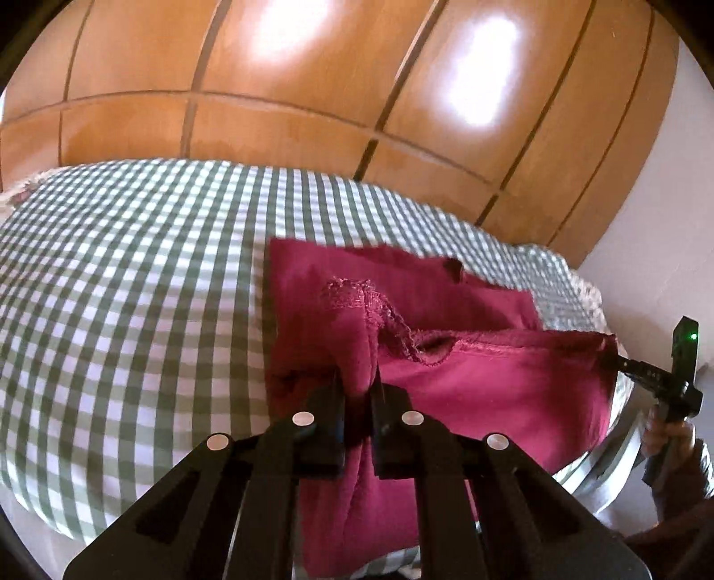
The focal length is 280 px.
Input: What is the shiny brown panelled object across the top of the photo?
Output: It is the wooden headboard of a bed.
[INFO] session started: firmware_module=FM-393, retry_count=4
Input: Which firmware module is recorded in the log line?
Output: Firmware module FM-393
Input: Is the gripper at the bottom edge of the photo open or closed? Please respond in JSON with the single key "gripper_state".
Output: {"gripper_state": "closed"}
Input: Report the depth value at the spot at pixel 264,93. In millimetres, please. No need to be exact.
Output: Roughly 399mm
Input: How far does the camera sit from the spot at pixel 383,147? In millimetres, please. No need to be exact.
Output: Roughly 537mm
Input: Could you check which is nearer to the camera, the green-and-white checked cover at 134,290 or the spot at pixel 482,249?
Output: The green-and-white checked cover at 134,290
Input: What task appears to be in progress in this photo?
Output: A piece of maroon cloth is being handled with two grippers, apparently to fold or spread it out.
